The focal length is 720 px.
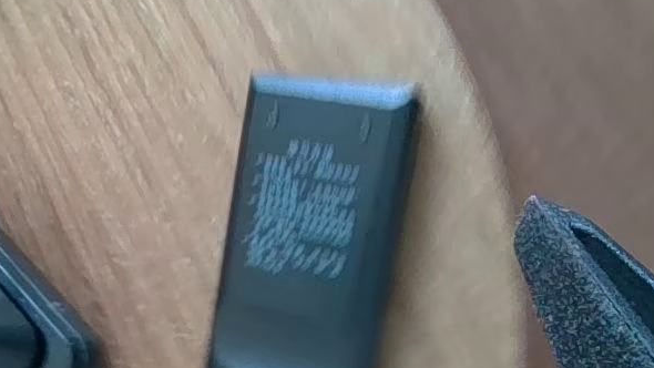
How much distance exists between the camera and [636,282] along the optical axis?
0.11 meters

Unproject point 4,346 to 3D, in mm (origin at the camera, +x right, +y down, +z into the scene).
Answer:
(-104, 52, 217)

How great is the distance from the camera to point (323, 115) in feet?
0.69

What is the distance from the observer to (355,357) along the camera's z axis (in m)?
0.21

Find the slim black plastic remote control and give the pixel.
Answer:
(303, 267)

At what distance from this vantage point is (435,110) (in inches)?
8.87

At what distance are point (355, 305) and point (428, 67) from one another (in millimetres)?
75

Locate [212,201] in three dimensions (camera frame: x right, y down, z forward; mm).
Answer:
(-39, 6, 243)

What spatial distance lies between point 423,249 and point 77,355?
11.5 centimetres

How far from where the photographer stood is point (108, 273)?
0.25 m

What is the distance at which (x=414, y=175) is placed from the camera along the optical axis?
0.732 ft

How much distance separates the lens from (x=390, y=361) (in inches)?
8.60

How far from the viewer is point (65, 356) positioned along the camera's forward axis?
0.22m
